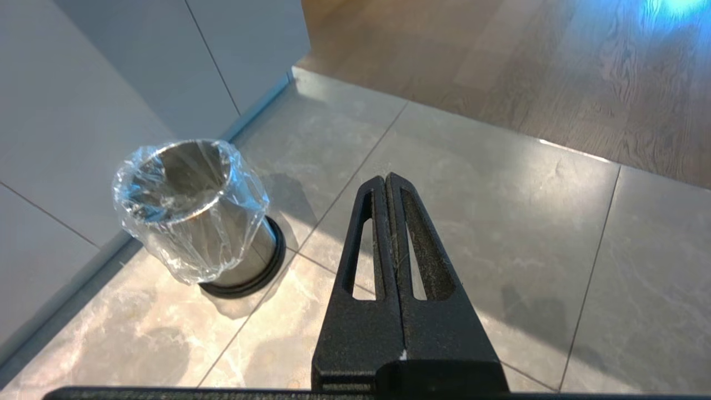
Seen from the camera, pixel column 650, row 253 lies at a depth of 743 millimetres.
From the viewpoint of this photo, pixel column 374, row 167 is 951 millimetres away.
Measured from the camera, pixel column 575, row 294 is 710 millimetres away.
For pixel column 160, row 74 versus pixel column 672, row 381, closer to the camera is pixel column 672, row 381.
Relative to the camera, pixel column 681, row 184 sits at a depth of 825 millimetres.
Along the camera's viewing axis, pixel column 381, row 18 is 1360 millimetres out.
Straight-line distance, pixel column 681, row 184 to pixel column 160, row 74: 1195 millimetres.
